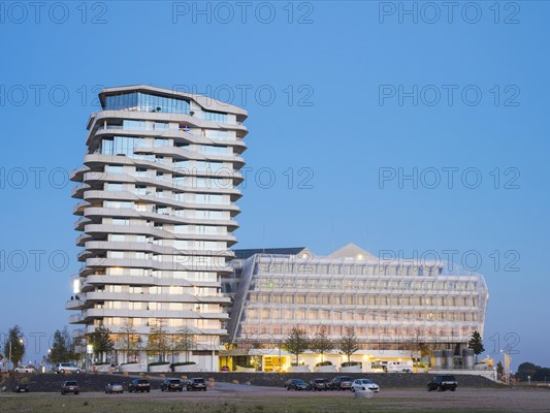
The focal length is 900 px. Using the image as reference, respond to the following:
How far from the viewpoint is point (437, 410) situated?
48.3m

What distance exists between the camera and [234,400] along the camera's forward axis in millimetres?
63210

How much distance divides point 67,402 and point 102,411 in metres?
14.4

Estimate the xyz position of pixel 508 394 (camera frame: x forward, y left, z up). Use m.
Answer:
(75.78, -19.67, -15.91)

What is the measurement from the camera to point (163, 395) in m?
76.4

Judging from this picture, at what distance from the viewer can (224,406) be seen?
53.3 metres

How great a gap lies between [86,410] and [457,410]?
20787mm

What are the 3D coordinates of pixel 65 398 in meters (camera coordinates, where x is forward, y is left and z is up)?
(72.84, 17.00, -15.55)

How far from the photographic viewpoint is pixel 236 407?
52.1 metres

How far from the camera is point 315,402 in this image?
6044 centimetres

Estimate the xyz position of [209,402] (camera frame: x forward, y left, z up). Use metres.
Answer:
(60.21, 4.36, -13.13)

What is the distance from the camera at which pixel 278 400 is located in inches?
2532

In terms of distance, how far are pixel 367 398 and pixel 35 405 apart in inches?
941

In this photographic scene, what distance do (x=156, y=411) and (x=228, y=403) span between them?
9044 millimetres

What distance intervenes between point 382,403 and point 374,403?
0.54 m

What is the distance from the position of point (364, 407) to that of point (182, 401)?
16.0 m

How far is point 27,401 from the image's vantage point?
65.4 metres

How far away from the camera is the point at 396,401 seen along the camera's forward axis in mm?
61479
